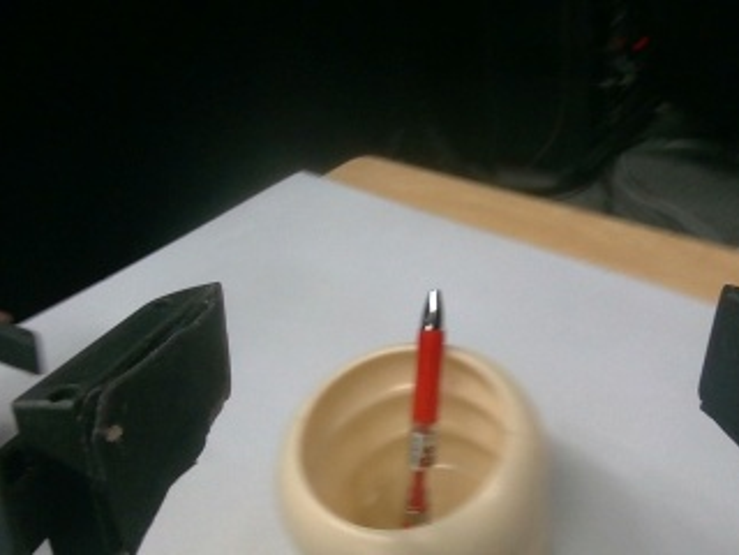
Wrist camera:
Tell me the distance between the cream ringed holder @ 375,461 and the red pen @ 426,382. (Unit: mm) A rough figure will do. Use a full sentence.
In the real scene, the cream ringed holder @ 375,461 and the red pen @ 426,382 are separated by 72 mm, point to point.
Is the cream ringed holder @ 375,461 further away from the camera than the red pen @ 426,382? Yes or no?
yes
Say the depth of point 319,472. (Unit: mm) A rough figure will do. Use a full sentence.
As far as I can tell, point 319,472 is 212 mm from the camera.
In this image, which is closer: point 564,410 or point 486,58? Use a full sentence.
Of the two, point 564,410 and point 486,58, the one nearest the camera is point 564,410.
the depth at point 666,299? (Unit: mm) A rough figure will do. Use a full sentence.
As far as I can tell, point 666,299 is 336 mm from the camera.
Guess how far point 483,98 is from the lens. (Unit: mm) A rough figure will do. Use a full sentence.
Seen from the camera, point 483,98 lies at a depth of 1430 mm.
